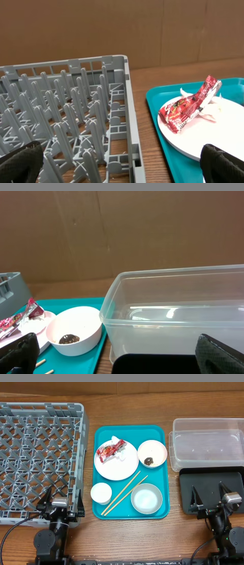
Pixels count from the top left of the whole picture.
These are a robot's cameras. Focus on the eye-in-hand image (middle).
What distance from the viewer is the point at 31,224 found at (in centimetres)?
60.4

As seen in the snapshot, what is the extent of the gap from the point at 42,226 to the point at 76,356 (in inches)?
19.56

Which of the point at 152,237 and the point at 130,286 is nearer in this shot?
the point at 130,286

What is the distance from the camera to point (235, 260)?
55.2 centimetres

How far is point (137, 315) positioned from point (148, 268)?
0.253m

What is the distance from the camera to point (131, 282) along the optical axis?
399 millimetres

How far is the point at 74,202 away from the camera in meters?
0.545

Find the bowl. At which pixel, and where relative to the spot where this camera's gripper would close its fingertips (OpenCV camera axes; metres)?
(75,328), offset (-0.104, 0.070, 0.277)

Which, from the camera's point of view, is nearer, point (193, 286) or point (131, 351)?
point (131, 351)

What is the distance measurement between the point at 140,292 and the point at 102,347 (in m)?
0.160

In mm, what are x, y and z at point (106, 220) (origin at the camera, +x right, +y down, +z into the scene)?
(-51, -210, 558)

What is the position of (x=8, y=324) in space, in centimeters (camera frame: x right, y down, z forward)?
(-28.1, 10.3, 39.7)

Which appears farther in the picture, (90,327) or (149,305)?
(149,305)

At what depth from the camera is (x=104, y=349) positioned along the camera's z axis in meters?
0.326

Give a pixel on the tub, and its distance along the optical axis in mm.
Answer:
(194, 308), 403 mm

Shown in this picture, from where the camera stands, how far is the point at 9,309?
1.623ft

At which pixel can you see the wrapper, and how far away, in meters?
(19,317), 0.384 meters

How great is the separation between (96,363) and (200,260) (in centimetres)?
47.6

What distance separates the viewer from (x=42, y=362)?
0.315 meters

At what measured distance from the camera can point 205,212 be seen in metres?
0.501
